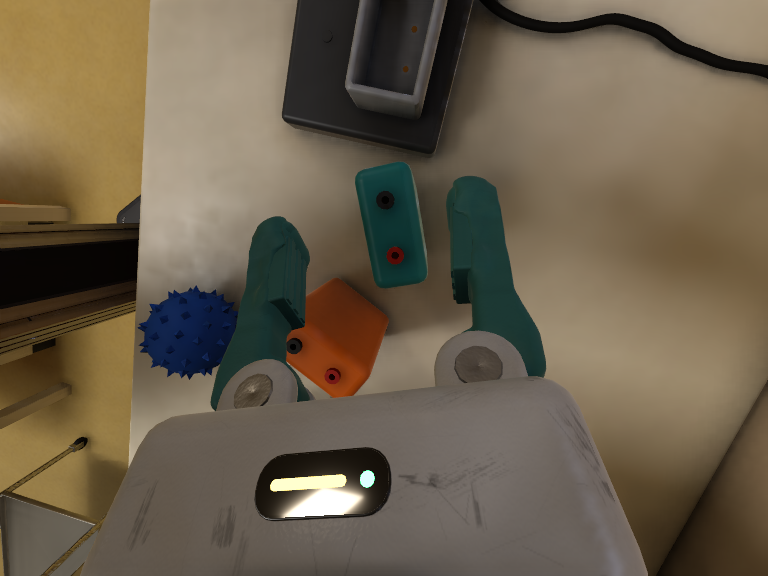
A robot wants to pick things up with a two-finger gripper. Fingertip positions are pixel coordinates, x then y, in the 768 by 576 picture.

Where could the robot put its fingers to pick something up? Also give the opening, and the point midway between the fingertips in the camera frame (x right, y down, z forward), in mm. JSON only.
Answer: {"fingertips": [[353, 234], [439, 217]], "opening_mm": 52, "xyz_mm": [7, -36, 191]}

